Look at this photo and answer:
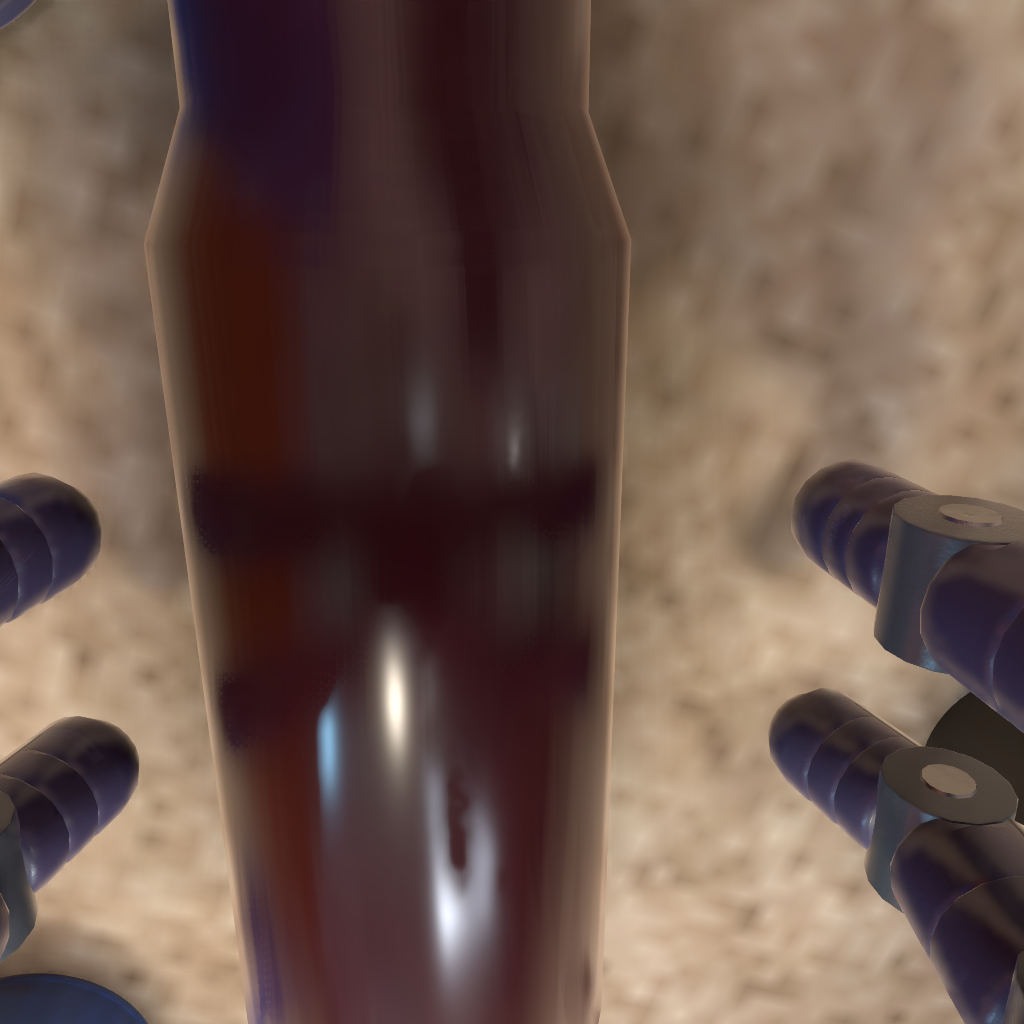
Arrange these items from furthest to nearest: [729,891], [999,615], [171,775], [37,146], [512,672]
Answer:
[729,891] → [171,775] → [37,146] → [512,672] → [999,615]

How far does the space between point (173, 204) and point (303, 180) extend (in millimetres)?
22

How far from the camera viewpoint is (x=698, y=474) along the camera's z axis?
0.635 ft

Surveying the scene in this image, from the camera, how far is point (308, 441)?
113 mm

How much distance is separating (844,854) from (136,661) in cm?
18.5

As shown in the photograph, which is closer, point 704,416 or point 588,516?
point 588,516

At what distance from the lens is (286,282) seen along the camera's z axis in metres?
0.11

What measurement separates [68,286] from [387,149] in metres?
0.10

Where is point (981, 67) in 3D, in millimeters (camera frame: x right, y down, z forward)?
(91, -87, 171)

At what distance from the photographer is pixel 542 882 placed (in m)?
0.14

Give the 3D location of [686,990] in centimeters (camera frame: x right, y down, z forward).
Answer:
(4.8, 13.3, 24.3)

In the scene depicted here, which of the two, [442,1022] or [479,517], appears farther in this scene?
[442,1022]

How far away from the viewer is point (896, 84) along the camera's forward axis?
0.560 feet

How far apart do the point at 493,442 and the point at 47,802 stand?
9.0 cm

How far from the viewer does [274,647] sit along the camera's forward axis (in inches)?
4.92

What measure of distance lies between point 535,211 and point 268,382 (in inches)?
1.58

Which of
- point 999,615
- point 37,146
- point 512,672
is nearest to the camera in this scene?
point 999,615

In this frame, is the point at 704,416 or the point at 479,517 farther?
the point at 704,416

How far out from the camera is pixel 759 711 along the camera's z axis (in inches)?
8.48

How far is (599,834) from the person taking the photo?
158 mm

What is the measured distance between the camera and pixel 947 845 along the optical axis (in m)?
0.12

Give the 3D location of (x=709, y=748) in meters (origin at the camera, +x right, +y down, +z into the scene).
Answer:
(0.049, 0.059, 0.218)

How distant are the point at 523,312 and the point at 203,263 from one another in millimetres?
41
